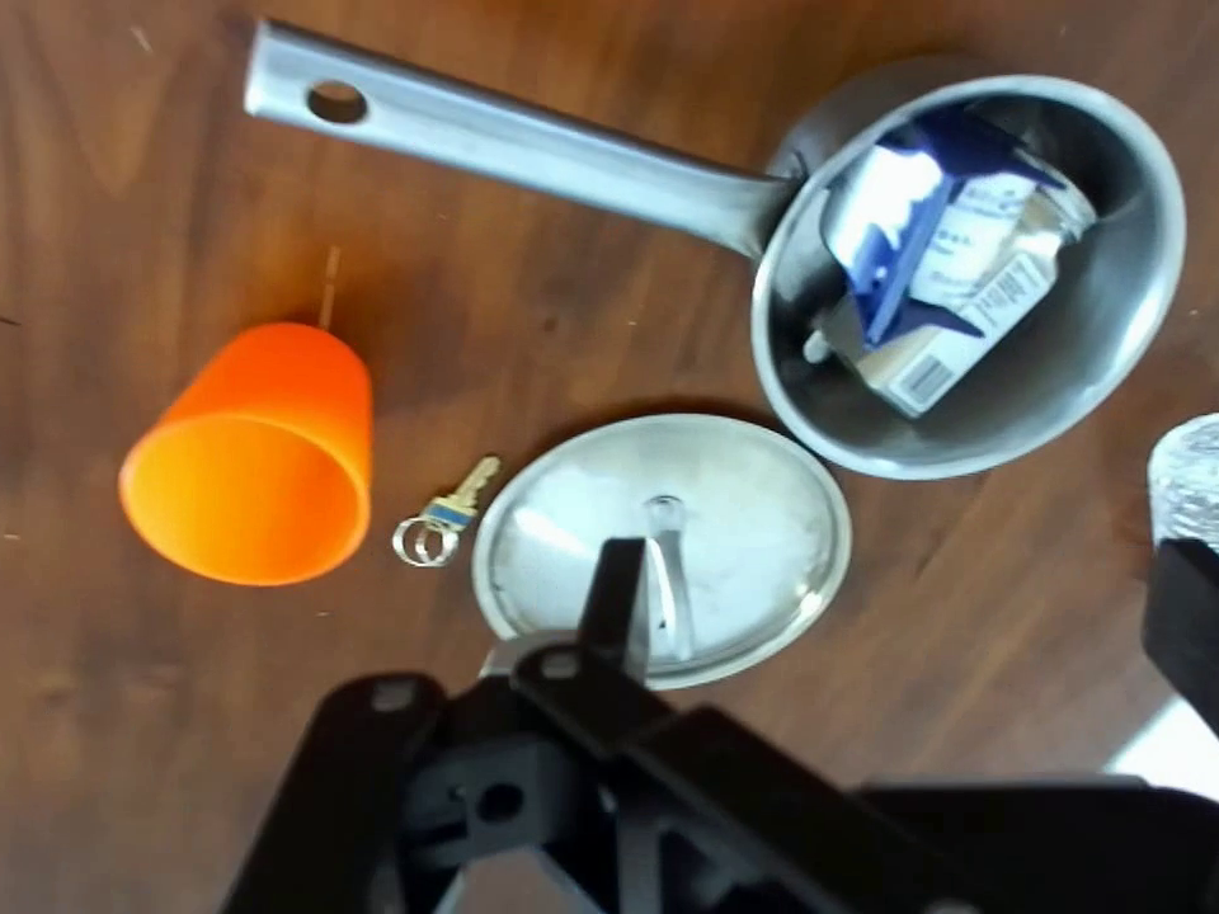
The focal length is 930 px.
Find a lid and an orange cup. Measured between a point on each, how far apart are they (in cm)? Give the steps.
Lid: pixel (700, 484), depth ≈ 44.8 cm
Orange cup: pixel (248, 465), depth ≈ 36.9 cm
Gap in the image plane ≈ 17.7 cm
Depth gap = 44.8 - 36.9 = 7.9 cm
Total distance = √(gap in the image plane² + depth gap²) = √(17.7² + 7.9²) = 19.4 cm
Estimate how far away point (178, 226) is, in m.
0.341
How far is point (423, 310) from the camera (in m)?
0.377
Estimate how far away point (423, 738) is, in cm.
10.0
